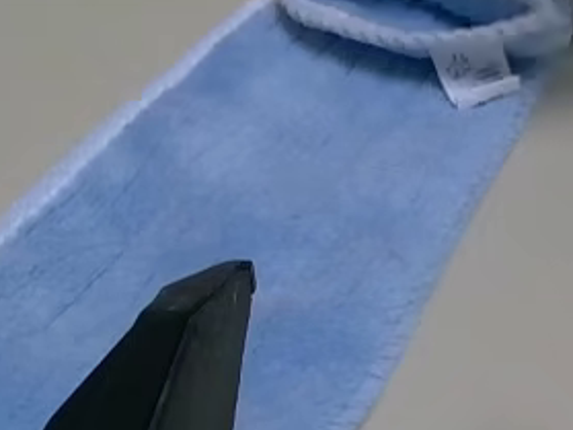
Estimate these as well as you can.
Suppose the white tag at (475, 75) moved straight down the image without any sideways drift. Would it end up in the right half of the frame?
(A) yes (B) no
A
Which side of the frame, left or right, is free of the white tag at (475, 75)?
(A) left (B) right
A
